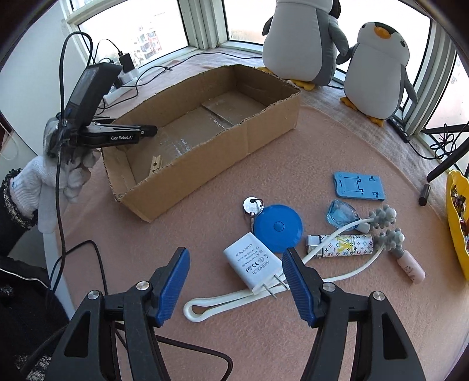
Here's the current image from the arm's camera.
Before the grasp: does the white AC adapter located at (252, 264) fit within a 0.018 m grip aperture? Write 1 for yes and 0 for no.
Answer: 0
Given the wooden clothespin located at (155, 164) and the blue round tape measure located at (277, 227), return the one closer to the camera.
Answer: The blue round tape measure.
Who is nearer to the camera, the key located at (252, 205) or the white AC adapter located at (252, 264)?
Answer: The white AC adapter.
